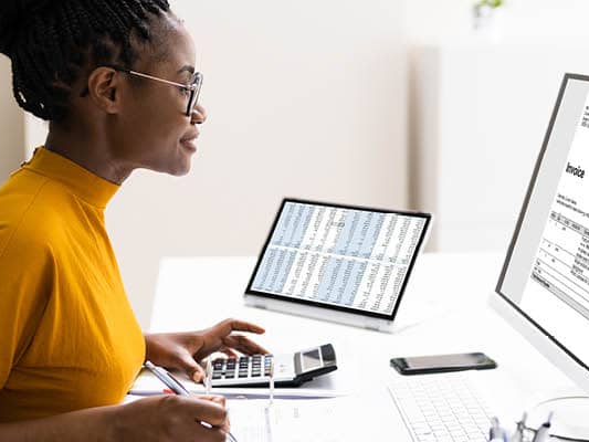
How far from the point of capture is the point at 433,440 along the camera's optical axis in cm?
113

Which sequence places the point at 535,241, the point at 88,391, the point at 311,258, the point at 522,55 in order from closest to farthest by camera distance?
1. the point at 88,391
2. the point at 535,241
3. the point at 311,258
4. the point at 522,55

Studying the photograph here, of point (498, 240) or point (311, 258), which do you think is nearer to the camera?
point (311, 258)

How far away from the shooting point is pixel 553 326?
125cm

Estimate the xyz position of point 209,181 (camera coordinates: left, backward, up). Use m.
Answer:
(0.23, -2.83, 0.11)

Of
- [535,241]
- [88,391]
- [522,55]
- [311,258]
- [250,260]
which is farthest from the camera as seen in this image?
[522,55]

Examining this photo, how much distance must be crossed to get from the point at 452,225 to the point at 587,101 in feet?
5.05

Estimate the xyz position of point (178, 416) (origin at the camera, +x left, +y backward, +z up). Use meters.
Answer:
(0.11, -1.01, -0.19)

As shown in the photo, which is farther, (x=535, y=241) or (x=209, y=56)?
(x=209, y=56)

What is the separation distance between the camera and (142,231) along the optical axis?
2.83 m

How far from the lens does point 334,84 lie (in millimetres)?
2811

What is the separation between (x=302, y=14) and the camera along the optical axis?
2770mm

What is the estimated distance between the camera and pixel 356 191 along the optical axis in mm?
2885

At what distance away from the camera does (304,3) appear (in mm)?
2764

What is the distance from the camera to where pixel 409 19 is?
9.31 ft

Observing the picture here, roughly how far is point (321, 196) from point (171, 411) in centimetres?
189

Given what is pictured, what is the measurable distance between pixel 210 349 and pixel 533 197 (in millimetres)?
484

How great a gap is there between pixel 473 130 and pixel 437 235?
0.30 meters

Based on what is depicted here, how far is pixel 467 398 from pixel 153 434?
425mm

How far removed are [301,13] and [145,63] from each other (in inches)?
68.0

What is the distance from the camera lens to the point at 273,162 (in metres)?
2.84

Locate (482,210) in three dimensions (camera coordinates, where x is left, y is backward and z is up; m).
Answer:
(-0.51, -2.80, 0.03)

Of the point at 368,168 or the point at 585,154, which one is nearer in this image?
the point at 585,154
